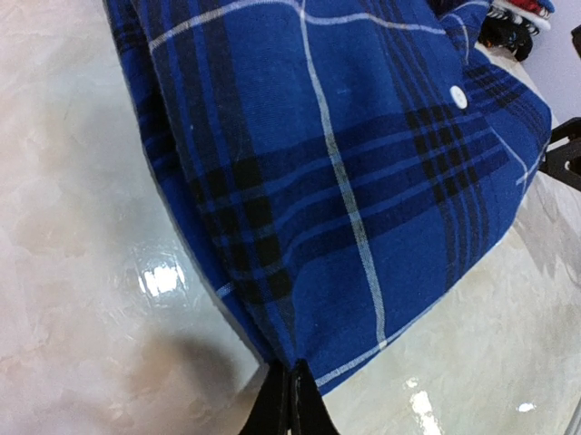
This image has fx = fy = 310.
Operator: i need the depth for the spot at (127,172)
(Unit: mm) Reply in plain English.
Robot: Measured from the camera, the spot at (127,172) is 112 mm away.
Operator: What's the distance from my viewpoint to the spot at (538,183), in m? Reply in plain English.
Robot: Along the camera's viewing axis, the spot at (538,183) is 0.254 m out.
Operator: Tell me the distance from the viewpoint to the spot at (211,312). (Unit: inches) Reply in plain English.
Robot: Measured from the camera, the spot at (211,312) is 4.2 in away.
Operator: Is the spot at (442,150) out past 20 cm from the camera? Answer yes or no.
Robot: No.
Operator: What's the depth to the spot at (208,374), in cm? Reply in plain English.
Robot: The spot at (208,374) has a depth from the camera of 9.6 cm.
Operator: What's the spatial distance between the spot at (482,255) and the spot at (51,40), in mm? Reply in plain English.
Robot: The distance separating the spot at (482,255) and the spot at (51,40) is roughly 251 mm.
